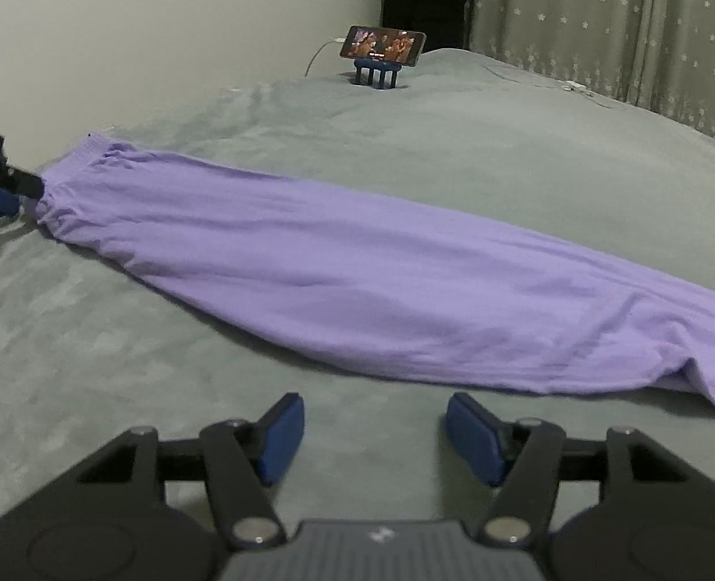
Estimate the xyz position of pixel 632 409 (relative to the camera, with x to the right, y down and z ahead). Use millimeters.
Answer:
(124, 53, 157)

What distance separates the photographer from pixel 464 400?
0.423ft

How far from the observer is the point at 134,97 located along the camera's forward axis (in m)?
1.00

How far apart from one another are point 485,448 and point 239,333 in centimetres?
12.9

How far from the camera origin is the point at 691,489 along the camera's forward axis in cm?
5.1

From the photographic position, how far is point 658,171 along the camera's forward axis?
1.538 ft

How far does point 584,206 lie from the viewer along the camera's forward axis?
33.6 centimetres

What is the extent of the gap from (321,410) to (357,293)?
0.07 meters

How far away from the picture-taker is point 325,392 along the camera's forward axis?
0.17m

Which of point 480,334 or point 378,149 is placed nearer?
point 480,334

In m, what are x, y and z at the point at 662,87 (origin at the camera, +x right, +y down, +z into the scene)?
(1.535, -1.062, 1.570)

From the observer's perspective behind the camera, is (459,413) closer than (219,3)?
Yes

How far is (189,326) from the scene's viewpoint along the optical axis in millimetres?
192

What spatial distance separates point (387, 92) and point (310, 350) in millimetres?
612

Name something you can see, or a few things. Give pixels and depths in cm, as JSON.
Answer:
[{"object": "blue stand", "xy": [377, 64], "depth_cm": 72.7}, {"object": "grey bedspread", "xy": [487, 139], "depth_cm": 47.3}]

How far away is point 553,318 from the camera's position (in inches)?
7.83

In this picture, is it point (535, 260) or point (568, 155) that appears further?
point (568, 155)

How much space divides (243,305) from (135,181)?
7.23 inches
